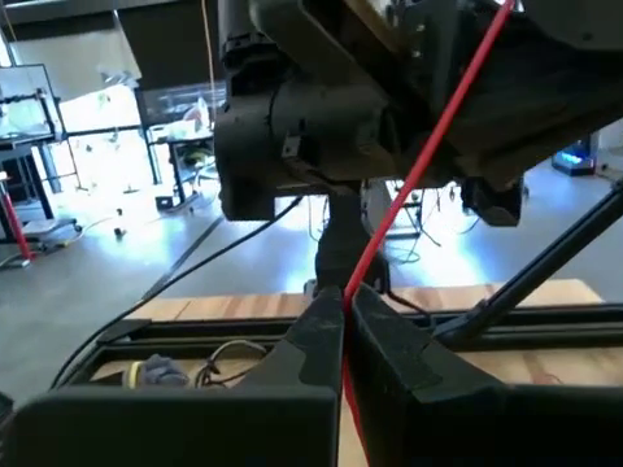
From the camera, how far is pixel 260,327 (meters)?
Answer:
0.618 meters
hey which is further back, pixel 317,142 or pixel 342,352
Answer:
Pixel 317,142
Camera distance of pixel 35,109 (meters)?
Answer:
3.916 meters
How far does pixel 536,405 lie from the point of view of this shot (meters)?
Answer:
0.035 meters
